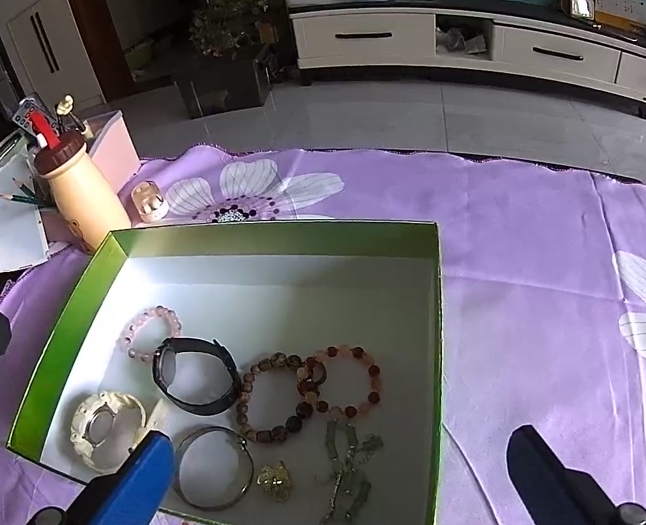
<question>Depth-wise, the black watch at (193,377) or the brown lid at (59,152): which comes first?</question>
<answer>The black watch.</answer>
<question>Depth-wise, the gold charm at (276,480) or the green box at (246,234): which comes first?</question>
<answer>The gold charm.</answer>
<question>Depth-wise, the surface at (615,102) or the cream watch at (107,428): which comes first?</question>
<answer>The cream watch at (107,428).</answer>
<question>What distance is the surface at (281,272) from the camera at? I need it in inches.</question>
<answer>Around 12.9in.</answer>
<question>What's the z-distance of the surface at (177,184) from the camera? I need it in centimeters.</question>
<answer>Around 49.4cm.</answer>
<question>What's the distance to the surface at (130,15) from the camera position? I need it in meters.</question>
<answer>Around 2.394m.</answer>
